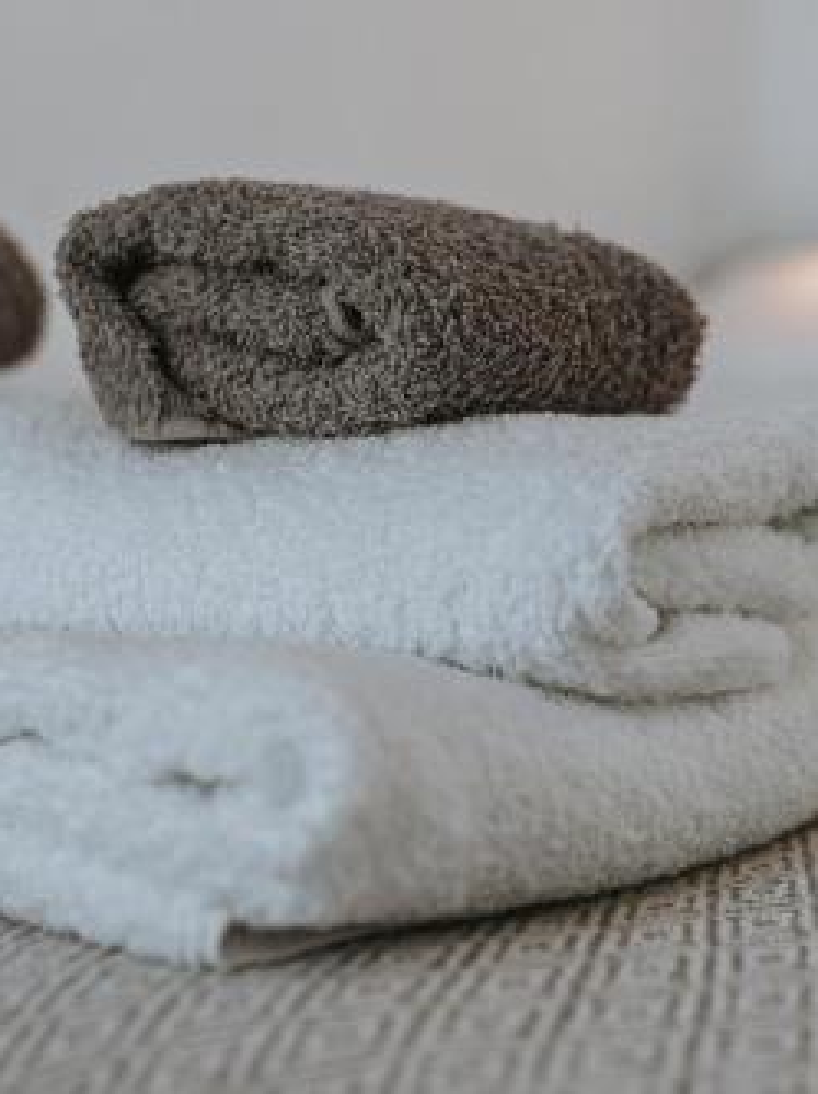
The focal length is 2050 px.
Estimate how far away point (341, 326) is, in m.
0.673
